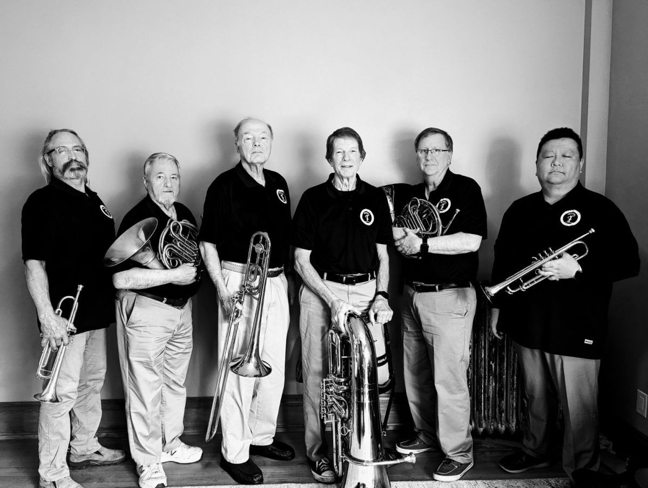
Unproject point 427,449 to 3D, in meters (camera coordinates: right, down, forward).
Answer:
(0.69, 1.38, 2.95)

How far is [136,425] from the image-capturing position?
2602 millimetres

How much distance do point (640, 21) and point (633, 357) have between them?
2185mm

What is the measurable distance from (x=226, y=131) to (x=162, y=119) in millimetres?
474

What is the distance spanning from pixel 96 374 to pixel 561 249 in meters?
2.91

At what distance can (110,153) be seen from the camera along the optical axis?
10.6 feet

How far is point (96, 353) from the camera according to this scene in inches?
112

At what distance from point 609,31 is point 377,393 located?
3.05m

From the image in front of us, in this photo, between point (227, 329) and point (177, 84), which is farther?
point (177, 84)

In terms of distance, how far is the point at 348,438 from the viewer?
2.11 metres

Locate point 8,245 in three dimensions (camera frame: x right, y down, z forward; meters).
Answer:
(-2.31, 0.01, 3.21)

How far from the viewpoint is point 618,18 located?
3.08 metres

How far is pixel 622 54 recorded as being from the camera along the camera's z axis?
9.94 ft

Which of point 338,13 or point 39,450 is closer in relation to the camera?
point 39,450

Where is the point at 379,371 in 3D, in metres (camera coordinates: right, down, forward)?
(0.36, 0.81, 2.80)

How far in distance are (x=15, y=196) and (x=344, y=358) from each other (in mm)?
2685

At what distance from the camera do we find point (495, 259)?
2.84 metres

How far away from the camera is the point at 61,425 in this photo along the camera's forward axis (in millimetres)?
2504

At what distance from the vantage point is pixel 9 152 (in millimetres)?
3180

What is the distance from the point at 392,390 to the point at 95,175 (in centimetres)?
262
